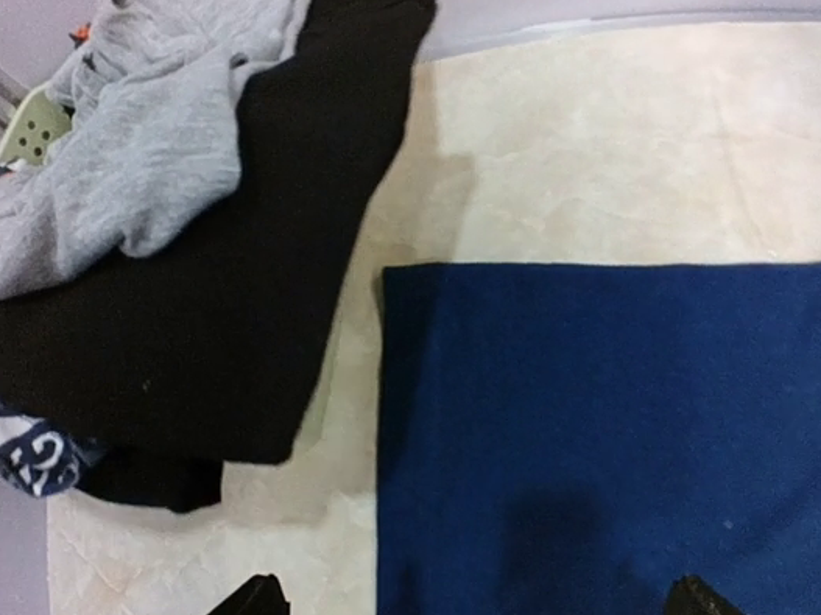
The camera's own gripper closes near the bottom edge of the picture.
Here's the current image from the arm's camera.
**which way to nudge the arm for the navy garment at 603,435, left or right**
Right

**How far does the hand have to reach forward to get level with the navy garment at 603,435?**
104 millimeters

**Report the black garment at 184,354's offset above or below the gripper's aim line in the gripper frame.**
37 millimeters up

**Is the black garment at 184,354 rightward of where the gripper currently is? (Y/N)**
N

**Depth of the black garment at 184,354 from the viewer?**
110 millimeters

